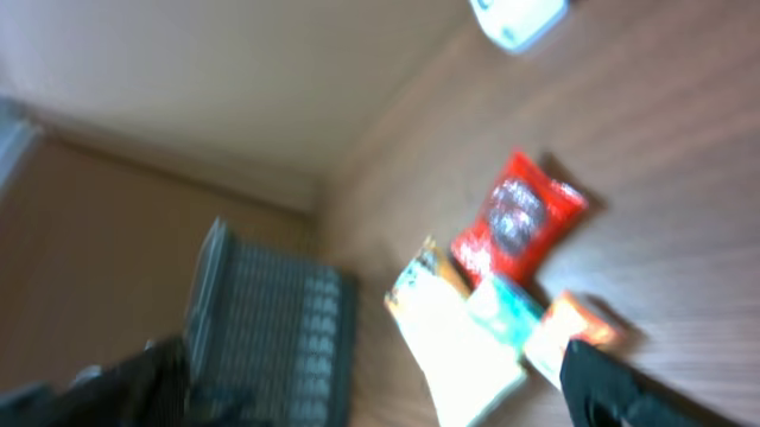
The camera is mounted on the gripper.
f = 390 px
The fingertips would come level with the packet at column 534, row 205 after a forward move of 0.29 m.
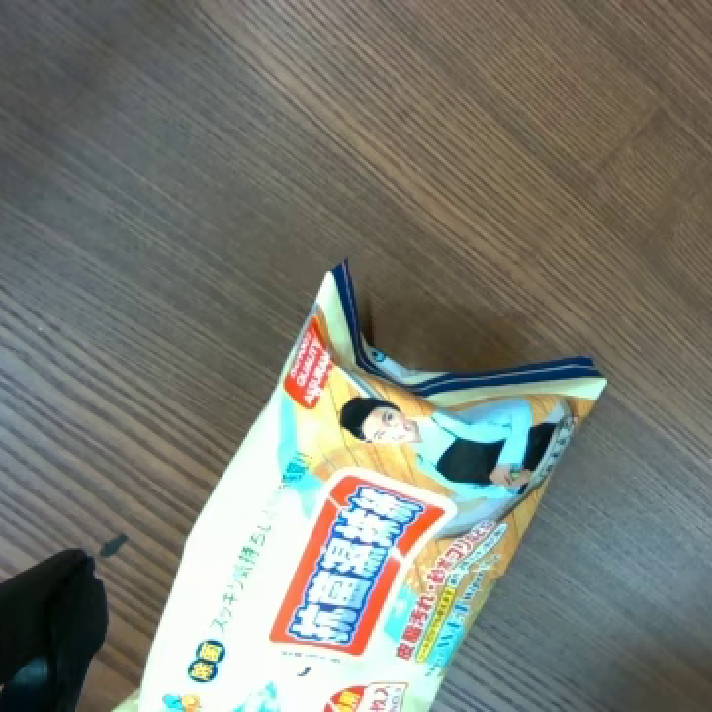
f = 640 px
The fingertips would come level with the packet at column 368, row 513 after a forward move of 0.13 m.
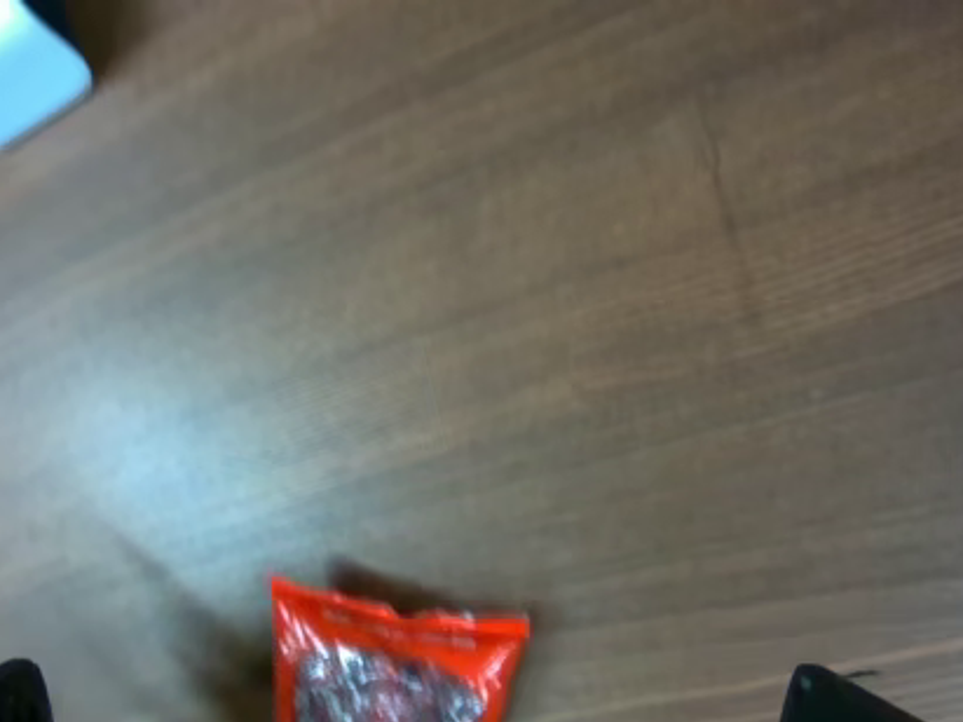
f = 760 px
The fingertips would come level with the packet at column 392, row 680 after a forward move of 0.17 m.
